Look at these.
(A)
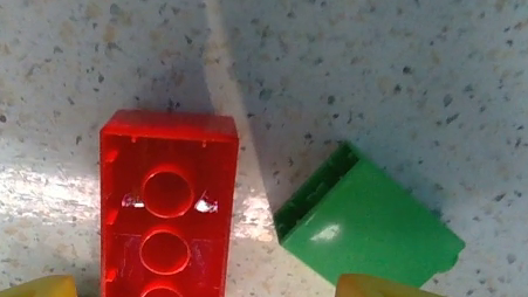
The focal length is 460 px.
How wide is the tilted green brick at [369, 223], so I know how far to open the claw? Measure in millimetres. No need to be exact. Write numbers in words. forty-one millimetres
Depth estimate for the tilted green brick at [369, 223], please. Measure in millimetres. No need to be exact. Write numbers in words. one hundred eighteen millimetres
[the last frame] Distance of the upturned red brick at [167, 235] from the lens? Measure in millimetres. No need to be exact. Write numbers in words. one hundred fourteen millimetres
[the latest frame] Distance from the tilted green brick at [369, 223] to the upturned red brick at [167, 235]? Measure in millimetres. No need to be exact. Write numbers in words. fifty-two millimetres
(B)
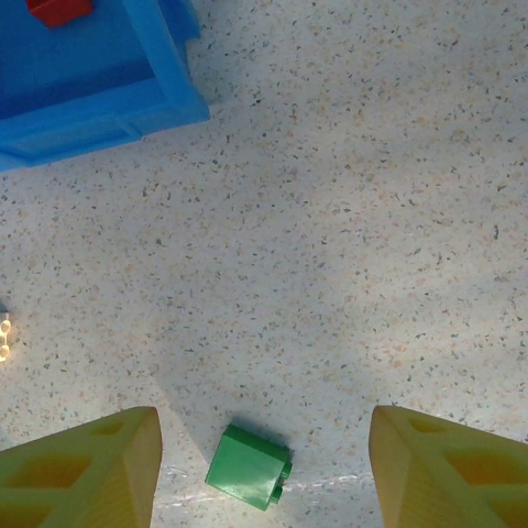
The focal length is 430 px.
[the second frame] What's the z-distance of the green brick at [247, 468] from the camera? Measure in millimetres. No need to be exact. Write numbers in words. two hundred thirty-nine millimetres
